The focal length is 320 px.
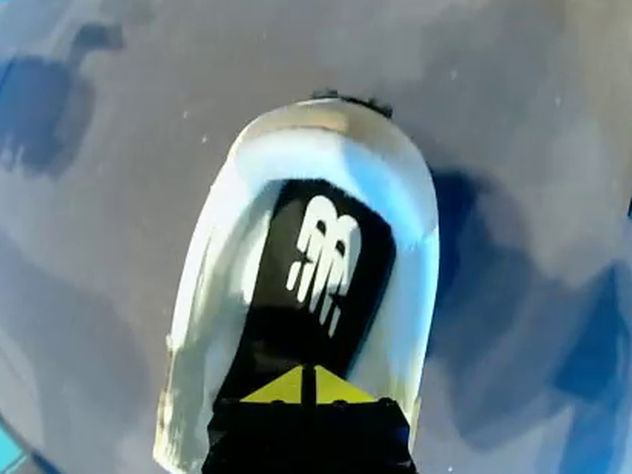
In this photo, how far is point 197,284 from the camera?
10.4 centimetres

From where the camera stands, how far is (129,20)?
0.571 ft

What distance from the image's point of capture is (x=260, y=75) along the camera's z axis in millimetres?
173

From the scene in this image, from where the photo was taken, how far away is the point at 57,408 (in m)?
0.23

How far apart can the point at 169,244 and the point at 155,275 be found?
0.02 metres

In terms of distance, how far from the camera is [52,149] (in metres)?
0.19

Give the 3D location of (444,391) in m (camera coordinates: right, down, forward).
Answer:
(0.086, 0.102, 0.185)

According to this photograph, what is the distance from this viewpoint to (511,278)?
0.17m

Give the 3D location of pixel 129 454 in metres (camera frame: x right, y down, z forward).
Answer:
(-0.180, 0.209, 0.221)

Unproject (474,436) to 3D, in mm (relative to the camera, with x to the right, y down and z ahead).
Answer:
(121, 148, 188)

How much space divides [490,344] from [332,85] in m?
0.19

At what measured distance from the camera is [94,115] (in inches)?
7.25

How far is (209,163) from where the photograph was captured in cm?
18.1

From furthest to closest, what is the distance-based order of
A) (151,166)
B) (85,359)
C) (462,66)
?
1. (85,359)
2. (151,166)
3. (462,66)

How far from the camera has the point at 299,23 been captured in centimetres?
16.7

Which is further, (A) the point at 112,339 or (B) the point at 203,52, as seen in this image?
(A) the point at 112,339

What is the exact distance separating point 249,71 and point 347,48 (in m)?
0.06

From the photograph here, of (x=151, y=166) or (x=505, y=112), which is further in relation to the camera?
(x=151, y=166)

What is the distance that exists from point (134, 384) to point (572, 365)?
1.129 feet

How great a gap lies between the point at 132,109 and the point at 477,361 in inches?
11.20

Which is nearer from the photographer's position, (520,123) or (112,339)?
(520,123)

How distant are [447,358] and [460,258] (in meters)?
0.06

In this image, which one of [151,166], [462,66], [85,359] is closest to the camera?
[462,66]
